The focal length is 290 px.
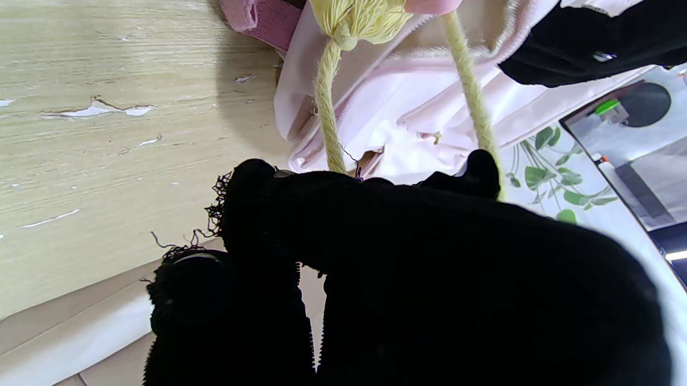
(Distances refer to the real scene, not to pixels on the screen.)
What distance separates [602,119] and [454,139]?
3002 mm

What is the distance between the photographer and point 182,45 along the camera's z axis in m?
0.161

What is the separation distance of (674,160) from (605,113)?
614mm

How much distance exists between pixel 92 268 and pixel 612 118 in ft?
11.074

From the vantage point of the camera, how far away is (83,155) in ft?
0.644

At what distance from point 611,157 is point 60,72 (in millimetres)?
3438

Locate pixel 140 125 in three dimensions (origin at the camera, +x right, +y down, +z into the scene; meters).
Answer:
(-0.134, -0.046, 0.197)

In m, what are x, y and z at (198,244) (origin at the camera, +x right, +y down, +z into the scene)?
(-0.230, 0.086, 0.482)

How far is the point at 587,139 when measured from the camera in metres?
2.543

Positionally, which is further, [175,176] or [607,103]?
[607,103]

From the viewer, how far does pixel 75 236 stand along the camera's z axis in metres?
0.280

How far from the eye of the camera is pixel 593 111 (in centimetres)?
241.1

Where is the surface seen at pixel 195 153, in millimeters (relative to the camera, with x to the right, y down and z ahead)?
(-125, -35, 256)

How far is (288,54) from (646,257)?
1.254 m

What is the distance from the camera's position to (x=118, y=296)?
42.7 cm

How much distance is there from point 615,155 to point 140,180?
339.7 cm

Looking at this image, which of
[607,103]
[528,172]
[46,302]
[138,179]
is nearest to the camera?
[138,179]

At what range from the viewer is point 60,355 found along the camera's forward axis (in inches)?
14.96

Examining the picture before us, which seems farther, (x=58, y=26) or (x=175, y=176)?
(x=175, y=176)

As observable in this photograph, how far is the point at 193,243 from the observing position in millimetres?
464

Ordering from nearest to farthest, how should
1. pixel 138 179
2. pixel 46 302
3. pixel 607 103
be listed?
pixel 138 179 → pixel 46 302 → pixel 607 103

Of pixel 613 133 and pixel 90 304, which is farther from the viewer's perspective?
pixel 613 133

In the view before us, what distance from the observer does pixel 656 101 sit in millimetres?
2197
